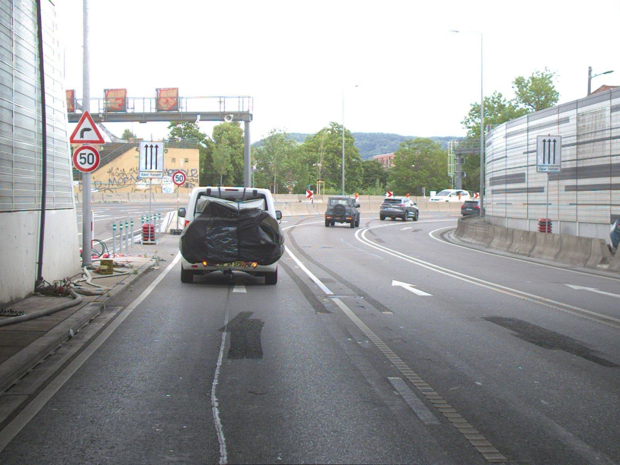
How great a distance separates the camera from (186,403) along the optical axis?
33.8 feet

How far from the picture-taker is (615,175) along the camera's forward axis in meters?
40.5

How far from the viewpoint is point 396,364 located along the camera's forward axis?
13.0 m

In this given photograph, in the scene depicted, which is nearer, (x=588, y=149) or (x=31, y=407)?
(x=31, y=407)

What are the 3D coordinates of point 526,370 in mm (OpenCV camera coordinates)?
(2076, 1310, 12729)

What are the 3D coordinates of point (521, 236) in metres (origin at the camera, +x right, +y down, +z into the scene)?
(7.63, 0.13, 47.93)

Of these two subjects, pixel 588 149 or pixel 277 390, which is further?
pixel 588 149

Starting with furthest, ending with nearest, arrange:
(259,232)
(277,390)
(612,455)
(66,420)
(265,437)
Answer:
(259,232)
(277,390)
(66,420)
(265,437)
(612,455)

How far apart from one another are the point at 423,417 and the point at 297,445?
150 cm

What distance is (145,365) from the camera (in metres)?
12.6

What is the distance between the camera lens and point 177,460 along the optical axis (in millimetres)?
8071

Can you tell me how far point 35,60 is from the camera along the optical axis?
19574 mm

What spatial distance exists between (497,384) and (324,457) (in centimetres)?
371

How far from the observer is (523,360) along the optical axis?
13.4 m

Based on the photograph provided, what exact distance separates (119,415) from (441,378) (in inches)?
136

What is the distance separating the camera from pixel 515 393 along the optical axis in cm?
1100

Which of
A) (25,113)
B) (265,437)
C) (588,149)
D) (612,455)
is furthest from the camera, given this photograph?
(588,149)

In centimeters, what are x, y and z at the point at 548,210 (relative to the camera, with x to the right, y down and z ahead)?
(891, -81, 4957)

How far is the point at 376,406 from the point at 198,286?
13952 millimetres

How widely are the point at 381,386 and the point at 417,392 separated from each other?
0.51 m

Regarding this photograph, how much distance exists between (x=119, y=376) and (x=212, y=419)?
7.78ft

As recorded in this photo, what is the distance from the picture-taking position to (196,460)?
804cm

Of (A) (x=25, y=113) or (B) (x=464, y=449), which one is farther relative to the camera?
(A) (x=25, y=113)
